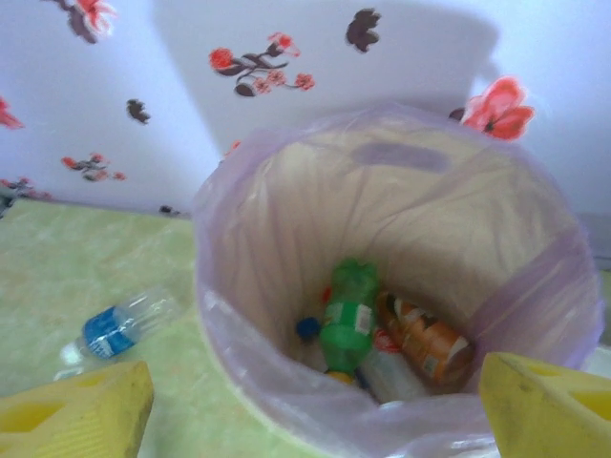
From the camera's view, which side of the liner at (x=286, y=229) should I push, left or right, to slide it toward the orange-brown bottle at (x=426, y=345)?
Left
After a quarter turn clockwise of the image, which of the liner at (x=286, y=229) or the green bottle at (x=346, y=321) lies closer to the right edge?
The liner
